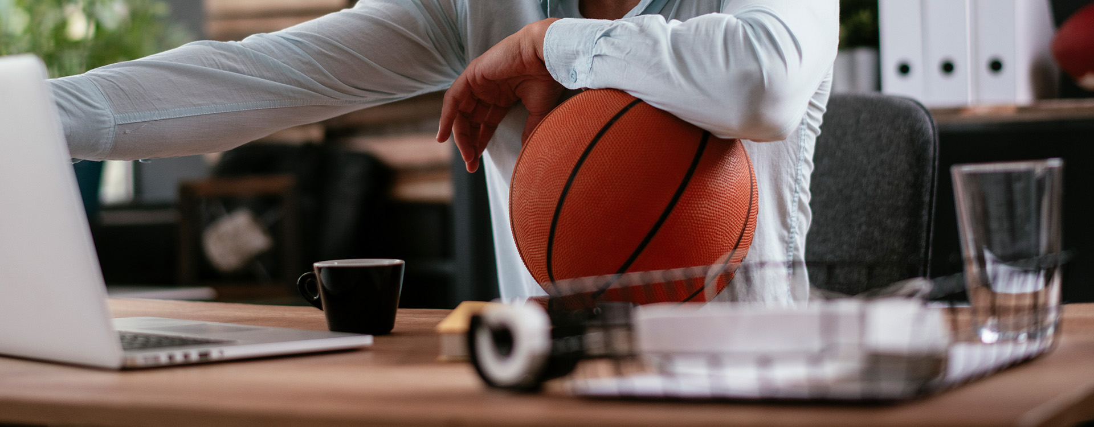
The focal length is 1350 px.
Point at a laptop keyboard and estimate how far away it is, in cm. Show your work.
Pixel: (158, 341)
Opposite edges: (118, 337), (225, 341)
Span in pixels = √((225 - 118)² + (341 - 337)²) = 107 px
Real span ≈ 9.1 cm
Distance from the camera = focal length · real span / span in pixels = 1350 · 9.1 / 107 = 114.8 cm
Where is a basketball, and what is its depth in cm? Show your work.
Pixel: (629, 197)
Opposite edges: (513, 179), (754, 216)
Span in pixels = √((754 - 513)² + (216 - 179)²) = 244 px
Real span ≈ 23.8 cm
Distance from the camera = focal length · real span / span in pixels = 1350 · 23.8 / 244 = 131.7 cm
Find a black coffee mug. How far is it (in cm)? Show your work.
Pixel: (355, 293)
Opposite edges: (297, 286), (398, 298)
Span in pixels = √((398 - 297)² + (298 - 286)²) = 102 px
Real span ≈ 9.4 cm
Distance from the camera = focal length · real span / span in pixels = 1350 · 9.4 / 102 = 124.4 cm
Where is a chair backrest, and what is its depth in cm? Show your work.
Pixel: (871, 192)
Opposite edges: (856, 293), (884, 96)
Span in pixels = √((884 - 856)² + (293 - 96)²) = 199 px
Real span ≈ 26.4 cm
Distance from the camera = focal length · real span / span in pixels = 1350 · 26.4 / 199 = 179.1 cm
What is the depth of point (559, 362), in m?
0.902
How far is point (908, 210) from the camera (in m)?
1.761
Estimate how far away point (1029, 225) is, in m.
1.059
